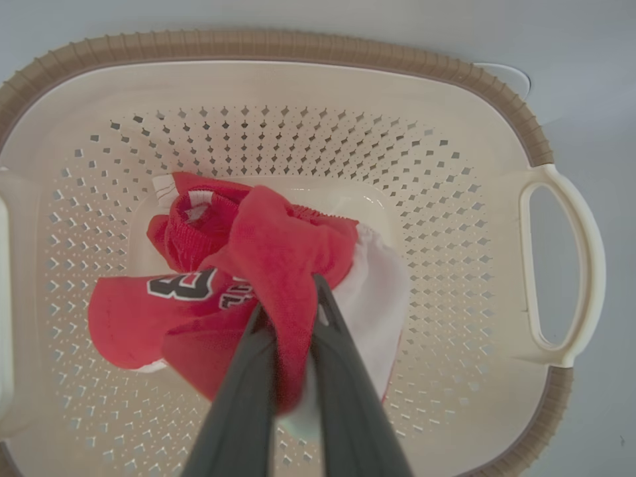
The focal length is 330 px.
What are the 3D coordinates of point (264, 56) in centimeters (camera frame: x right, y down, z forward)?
(-2.6, -9.0, 15.5)

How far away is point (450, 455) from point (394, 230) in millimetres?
148

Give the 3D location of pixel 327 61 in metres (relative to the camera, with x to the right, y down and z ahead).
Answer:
(0.005, -0.090, 0.161)

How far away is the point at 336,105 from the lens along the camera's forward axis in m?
0.19

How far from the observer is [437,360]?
0.21m

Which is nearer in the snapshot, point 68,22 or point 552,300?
point 68,22

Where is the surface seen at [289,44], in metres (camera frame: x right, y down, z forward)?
(-0.014, -0.094, 0.153)

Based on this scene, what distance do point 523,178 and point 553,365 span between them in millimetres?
94

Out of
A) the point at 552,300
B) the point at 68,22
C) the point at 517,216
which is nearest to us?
the point at 68,22

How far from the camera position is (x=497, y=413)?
0.18m

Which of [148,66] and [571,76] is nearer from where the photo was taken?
[148,66]

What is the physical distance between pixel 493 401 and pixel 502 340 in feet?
0.11

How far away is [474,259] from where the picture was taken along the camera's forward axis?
202 mm

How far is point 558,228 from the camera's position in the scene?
0.39 meters

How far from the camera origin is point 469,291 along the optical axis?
0.669ft

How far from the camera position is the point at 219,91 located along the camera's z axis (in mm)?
173

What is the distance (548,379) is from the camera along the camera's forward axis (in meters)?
0.16

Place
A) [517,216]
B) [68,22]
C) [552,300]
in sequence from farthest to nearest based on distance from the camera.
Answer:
[552,300] → [517,216] → [68,22]

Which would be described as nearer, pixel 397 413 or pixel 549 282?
pixel 397 413

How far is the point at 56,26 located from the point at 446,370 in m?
0.28

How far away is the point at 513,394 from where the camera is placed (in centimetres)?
17.5

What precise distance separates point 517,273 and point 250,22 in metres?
0.19

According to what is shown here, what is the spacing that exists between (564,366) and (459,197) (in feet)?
0.34
